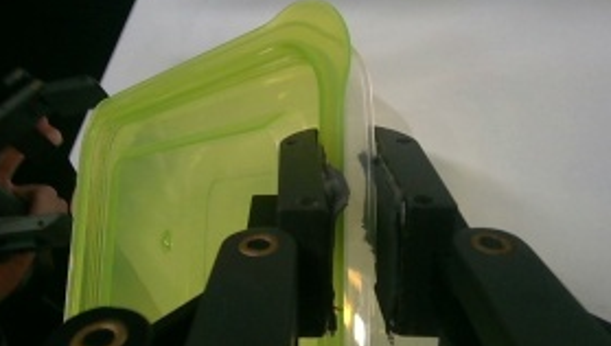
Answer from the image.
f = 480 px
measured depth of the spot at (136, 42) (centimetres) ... 45
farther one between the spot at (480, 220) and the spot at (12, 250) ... spot at (12, 250)
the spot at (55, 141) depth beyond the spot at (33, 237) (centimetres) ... 7
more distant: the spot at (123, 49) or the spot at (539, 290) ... spot at (123, 49)
